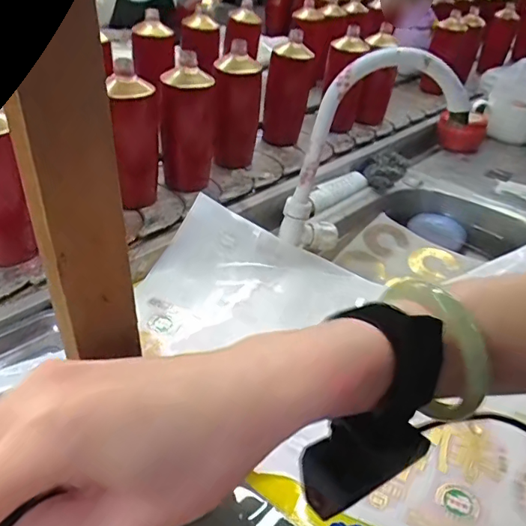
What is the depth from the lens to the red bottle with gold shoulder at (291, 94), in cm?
94.6
